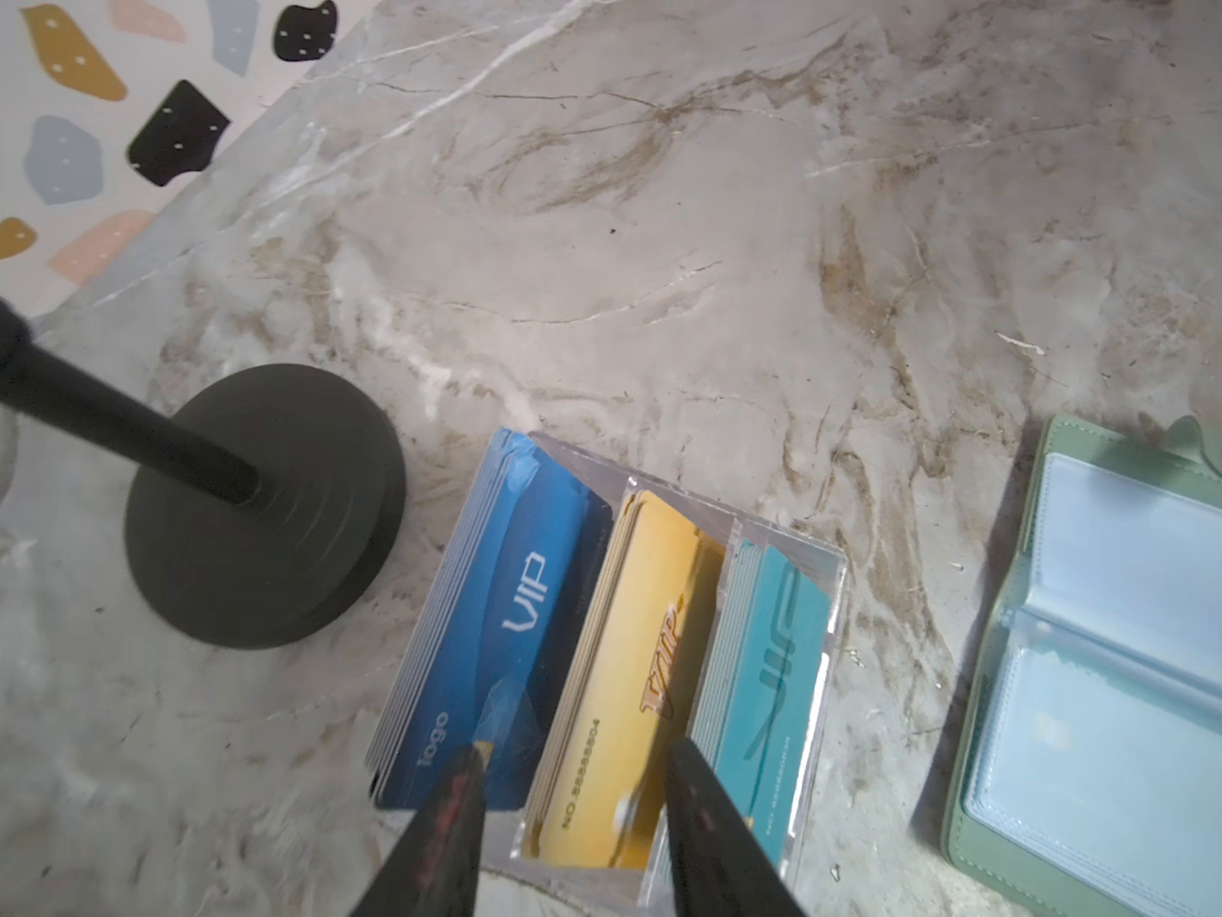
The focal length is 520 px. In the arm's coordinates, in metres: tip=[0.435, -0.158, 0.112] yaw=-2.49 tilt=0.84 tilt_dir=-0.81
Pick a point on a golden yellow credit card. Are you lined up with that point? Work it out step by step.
Golden yellow credit card: pixel (606, 804)
Where the gripper would land if it went straight down: (586, 759)
Error right in the picture ≈ 0.004 m
Error up in the picture ≈ -0.011 m
Picture right, in the arm's axes = (cos(yaw), sin(yaw)) = (cos(-2.49), sin(-2.49)) = (-0.795, -0.606)
Picture up, in the arm's axes = (-sin(yaw), cos(yaw)) = (0.606, -0.795)
Move = error right × picture right + error up × picture up = 0.004 × (-0.795, -0.606) + (-0.011) × (0.606, -0.795) = (-0.010, 0.006) m
Target = tip + move = (0.435, -0.158) + (-0.010, 0.006) = (0.425, -0.152) m
Distance to move = √((-0.010)² + 0.006²) = 0.012 m
Lined up (within 0.02 m)? 0.012 < 0.02, so yes
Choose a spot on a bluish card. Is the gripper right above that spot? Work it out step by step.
Bluish card: pixel (493, 682)
Where the gripper would land if it went straight down: (586, 759)
Error right in the picture ≈ -0.024 m
Error up in the picture ≈ 0.017 m
Picture right, in the arm's axes = (cos(yaw), sin(yaw)) = (cos(-2.49), sin(-2.49)) = (-0.795, -0.606)
Picture up, in the arm's axes = (-sin(yaw), cos(yaw)) = (0.606, -0.795)
Move = error right × picture right + error up × picture up = -0.024 × (-0.795, -0.606) + 0.017 × (0.606, -0.795) = (0.029, 0.001) m
Target = tip + move = (0.435, -0.158) + (0.029, 0.001) = (0.464, -0.157) m
Distance to move = √(0.029² + 0.001²) = 0.029 m
Lined up (within 0.02 m)? 0.029 ≥ 0.02, so no
